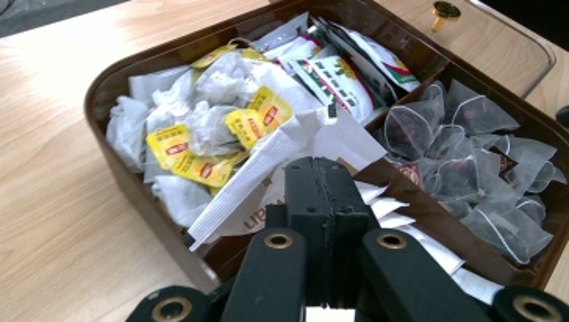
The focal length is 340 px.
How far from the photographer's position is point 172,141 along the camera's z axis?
0.692ft

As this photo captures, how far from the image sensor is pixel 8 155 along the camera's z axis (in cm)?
22.8

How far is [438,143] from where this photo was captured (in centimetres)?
24.8

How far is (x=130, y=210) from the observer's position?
219 millimetres

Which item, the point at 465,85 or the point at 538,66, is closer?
the point at 465,85

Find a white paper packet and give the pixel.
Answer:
[266,164]

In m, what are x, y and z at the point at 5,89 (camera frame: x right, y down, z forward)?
(-0.216, -0.055, 0.260)

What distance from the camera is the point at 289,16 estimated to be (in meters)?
0.294

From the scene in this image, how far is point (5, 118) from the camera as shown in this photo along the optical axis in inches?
9.66

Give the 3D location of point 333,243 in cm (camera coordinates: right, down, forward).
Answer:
(1.2, 1.9, 8.0)

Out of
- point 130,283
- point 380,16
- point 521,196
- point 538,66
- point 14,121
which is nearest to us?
point 130,283

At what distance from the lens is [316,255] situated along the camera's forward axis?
80mm

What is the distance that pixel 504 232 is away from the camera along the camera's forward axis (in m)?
0.198

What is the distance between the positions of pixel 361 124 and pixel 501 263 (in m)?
0.119

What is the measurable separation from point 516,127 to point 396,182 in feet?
0.402

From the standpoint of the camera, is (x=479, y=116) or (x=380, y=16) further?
(x=380, y=16)

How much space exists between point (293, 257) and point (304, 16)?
0.284 metres

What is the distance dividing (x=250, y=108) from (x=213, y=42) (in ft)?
0.200
